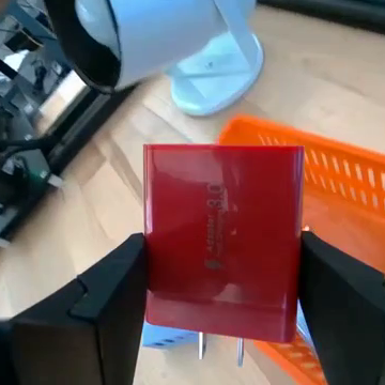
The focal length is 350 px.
Question: need width of the red block at [223, 230]
Answer: 43 millimeters

Question: The red block at [223, 230] is how far from the camera?
Answer: 96 millimeters

